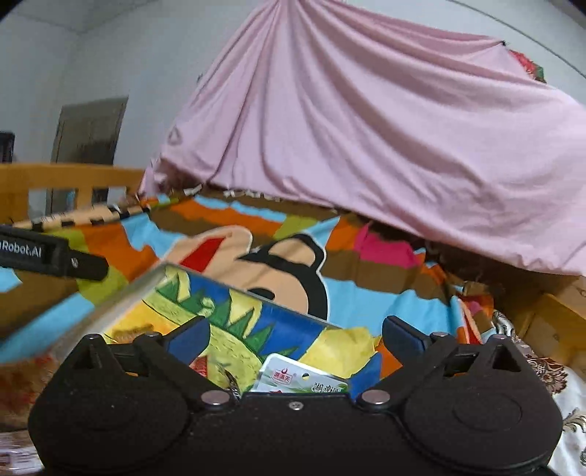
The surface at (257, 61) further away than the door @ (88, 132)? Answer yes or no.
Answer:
No
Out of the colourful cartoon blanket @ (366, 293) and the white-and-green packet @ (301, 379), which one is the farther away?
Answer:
The colourful cartoon blanket is further away.
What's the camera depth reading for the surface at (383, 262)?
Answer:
Close to 49.2 centimetres.
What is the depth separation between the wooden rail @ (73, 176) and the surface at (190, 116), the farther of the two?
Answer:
Around 28.8 centimetres deeper.
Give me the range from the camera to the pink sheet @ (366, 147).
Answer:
Estimated at 60.9 centimetres.
